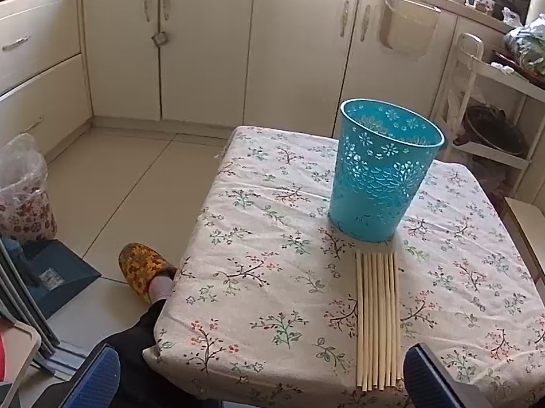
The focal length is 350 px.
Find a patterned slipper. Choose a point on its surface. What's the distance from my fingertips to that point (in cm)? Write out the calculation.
Where the fingertips would meet: pixel (258, 339), depth ≈ 13.1 cm
Patterned slipper: pixel (139, 261), depth ≈ 84.3 cm
Forward = object depth − fingertip depth = 84.3 − 13.1 = 71.2 cm
Right of the fingertips ≈ -29.8 cm
Down from the fingertips ≈ 0.0 cm
Straight-line distance = √(forward² + right² + down²) = √(71.2² + (-29.8)² + 0.0²) = 77.2 cm
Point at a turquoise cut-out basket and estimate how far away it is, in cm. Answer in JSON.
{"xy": [387, 145], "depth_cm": 35.1}
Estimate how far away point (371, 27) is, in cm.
102.6
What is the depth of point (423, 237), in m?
0.48
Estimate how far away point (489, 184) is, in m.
1.12
